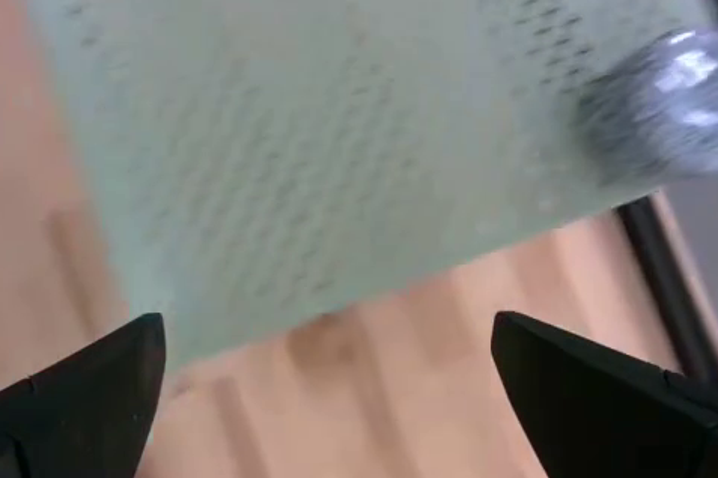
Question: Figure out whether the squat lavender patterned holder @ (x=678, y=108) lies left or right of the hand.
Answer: Right.

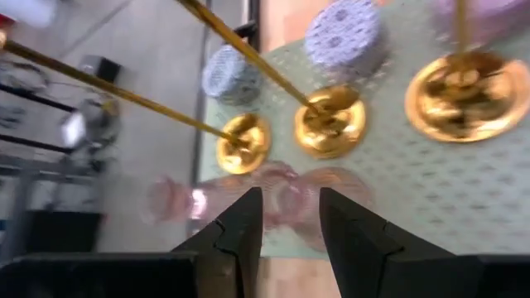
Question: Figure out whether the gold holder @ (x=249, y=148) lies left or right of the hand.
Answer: Left.

